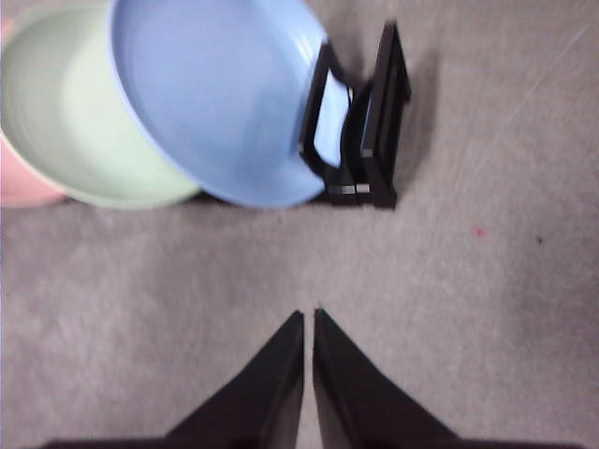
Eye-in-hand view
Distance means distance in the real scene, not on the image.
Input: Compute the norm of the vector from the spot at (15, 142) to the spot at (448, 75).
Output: 34.8 cm
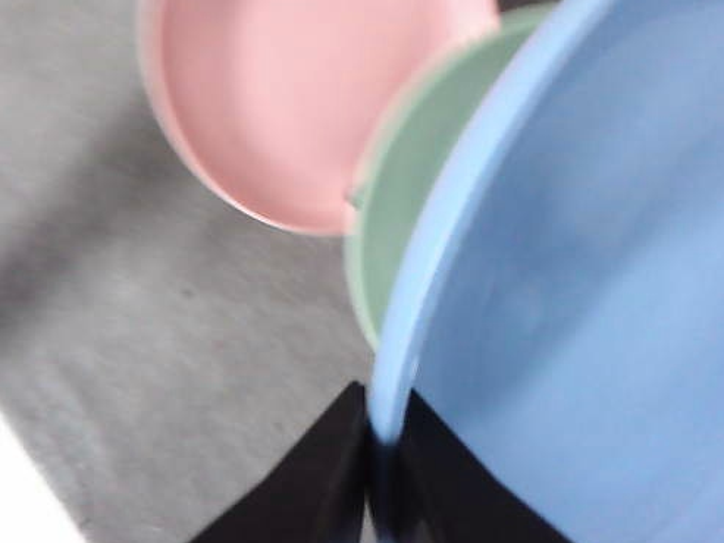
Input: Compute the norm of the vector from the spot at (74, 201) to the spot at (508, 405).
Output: 40.6 cm
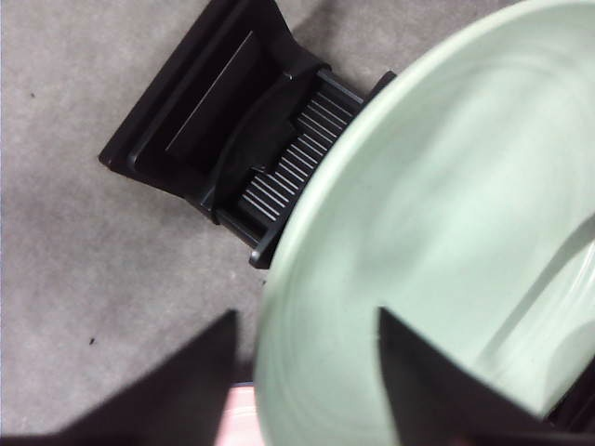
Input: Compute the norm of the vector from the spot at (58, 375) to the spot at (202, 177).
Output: 16.7 cm
